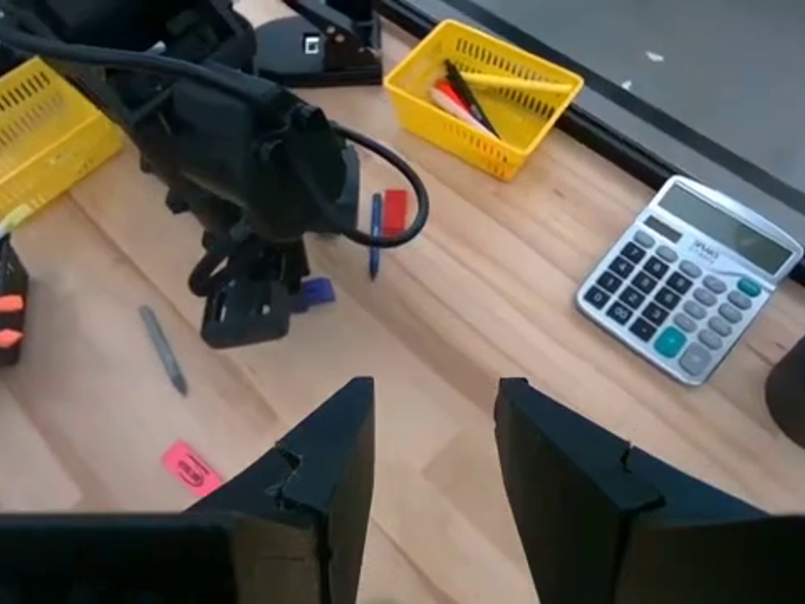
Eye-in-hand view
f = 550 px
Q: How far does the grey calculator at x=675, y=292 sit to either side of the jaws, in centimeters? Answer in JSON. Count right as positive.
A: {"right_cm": 21.9}
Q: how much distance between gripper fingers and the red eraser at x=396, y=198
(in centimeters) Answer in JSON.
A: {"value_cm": 41.1}
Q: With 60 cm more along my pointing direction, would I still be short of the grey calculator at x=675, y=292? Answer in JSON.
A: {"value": false}
